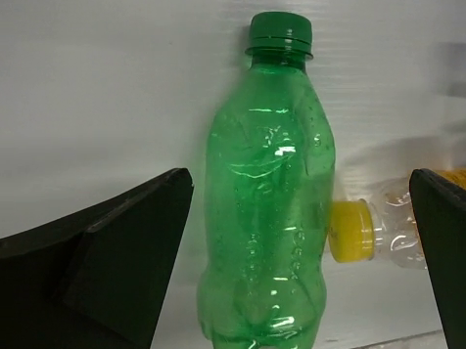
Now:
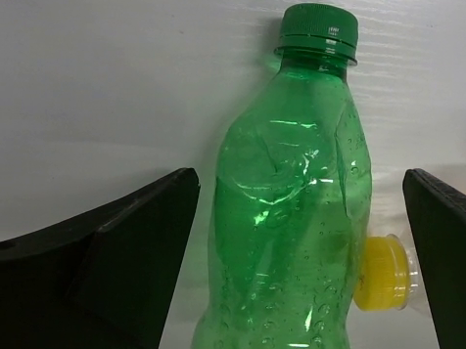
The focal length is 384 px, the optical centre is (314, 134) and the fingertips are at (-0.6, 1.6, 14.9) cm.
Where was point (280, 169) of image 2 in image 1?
[260, 148]
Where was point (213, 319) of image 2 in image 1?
[212, 279]
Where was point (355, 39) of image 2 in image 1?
[310, 37]
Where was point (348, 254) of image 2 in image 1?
[314, 210]
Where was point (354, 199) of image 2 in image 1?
[321, 169]
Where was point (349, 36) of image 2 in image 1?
[304, 35]
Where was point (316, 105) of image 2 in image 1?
[284, 93]
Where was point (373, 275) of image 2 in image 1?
[344, 232]
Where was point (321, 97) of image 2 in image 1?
[287, 87]
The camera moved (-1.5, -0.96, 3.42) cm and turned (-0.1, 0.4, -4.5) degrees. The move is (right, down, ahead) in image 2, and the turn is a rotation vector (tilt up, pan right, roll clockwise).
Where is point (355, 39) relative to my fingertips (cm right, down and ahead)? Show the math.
Match in image 1: (310, 37)
Lens distortion: small
Without the rotation = (310, 37) rotated by (0.1, -0.4, 4.5) degrees = (315, 36)
Shift in x = 315 - 355 = -40 px
Pixels from centre = 315 - 314 = 1 px
Depth = (focal length × move right - pixels from centre × move ahead) / shift = (384 × (-1.5) - 1 × 3.42) / (-40) = (-576 - 3.42) / (-40) = -579.42 / (-40) = 14.5 cm
Right of the camera = (x - centre x) × depth / focal length = (355 - 314) × 14.5 / 384 = 1.5 cm
Down from the camera = (y - centre y) × depth / focal length = (39 - 134) × 14.5 / 384 = -3.6 cm
From the fingertips = (right, down, depth) - fingertips = (1.5, -3.6, 14.5) - (-0.6, 1.6, 14.9) = (2.1, -5.2, -0.4) cm
If I closed now, would that point be between the fingertips? no
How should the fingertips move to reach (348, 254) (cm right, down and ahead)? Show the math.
Match in image 1: (314, 210)
Lens distortion: small
Without the rotation = (314, 210) rotated by (0.1, -0.4, 4.5) degrees = (305, 209)
Shift in y = 209 - 254 = -45 px
Pixels from centre = 209 - 134 = 75 px
Depth = (focal length × move down - pixels from centre × move ahead) / shift = (384 × (-0.96) - 75 × 3.42) / (-45) = (-368.64 - 256.5) / (-45) = -625.14 / (-45) = 13.9 cm
Right of the camera = (x - centre x) × depth / focal length = (348 - 314) × 13.9 / 384 = 1.2 cm
Down from the camera = (y - centre y) × depth / focal length = (254 - 134) × 13.9 / 384 = 4.3 cm
From the fingertips = (right, down, depth) - fingertips = (1.2, 4.3, 13.9) - (-0.6, 1.6, 14.9) = (1.8, 2.7, -1.0) cm
If I closed now, would that point be between the fingertips? maybe
